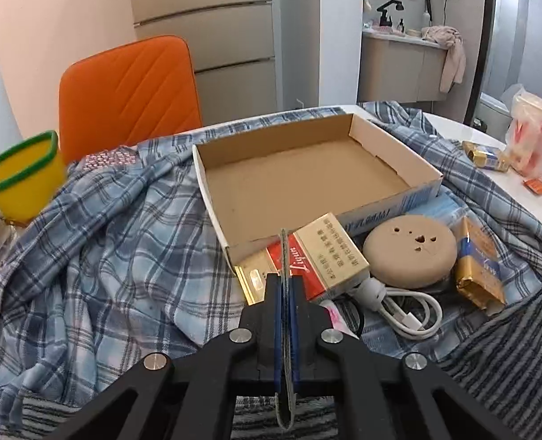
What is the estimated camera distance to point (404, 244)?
0.205m

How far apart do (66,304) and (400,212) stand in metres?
0.347

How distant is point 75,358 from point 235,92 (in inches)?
41.35

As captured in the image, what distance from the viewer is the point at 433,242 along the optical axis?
19.5 centimetres

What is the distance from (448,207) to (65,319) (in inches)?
15.56

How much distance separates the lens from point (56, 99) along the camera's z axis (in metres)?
1.077

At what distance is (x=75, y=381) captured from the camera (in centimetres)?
14.9

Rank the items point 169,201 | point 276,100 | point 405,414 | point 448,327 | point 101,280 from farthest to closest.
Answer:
point 276,100 > point 169,201 > point 101,280 > point 448,327 > point 405,414

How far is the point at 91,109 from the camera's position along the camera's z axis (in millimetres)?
468

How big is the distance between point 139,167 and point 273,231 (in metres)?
0.237

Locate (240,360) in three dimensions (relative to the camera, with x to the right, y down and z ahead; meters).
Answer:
(-0.009, 0.040, 0.069)

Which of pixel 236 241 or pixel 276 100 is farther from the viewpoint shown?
pixel 276 100

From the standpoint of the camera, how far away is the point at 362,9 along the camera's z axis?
0.956 metres

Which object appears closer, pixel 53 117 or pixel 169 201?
pixel 169 201

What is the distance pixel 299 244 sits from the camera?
205 mm

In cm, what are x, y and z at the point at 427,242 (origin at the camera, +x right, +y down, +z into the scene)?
(12.8, 1.9, 19.8)

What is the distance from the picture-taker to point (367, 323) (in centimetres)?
19.1

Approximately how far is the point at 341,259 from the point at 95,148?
1.926 feet

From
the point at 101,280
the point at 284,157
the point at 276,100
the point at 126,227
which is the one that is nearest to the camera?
the point at 101,280

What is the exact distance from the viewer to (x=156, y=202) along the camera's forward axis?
30.5 centimetres

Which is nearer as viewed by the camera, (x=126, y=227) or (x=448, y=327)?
(x=448, y=327)

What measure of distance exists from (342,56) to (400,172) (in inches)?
42.72

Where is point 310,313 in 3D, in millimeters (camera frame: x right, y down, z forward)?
(13, 32, 90)
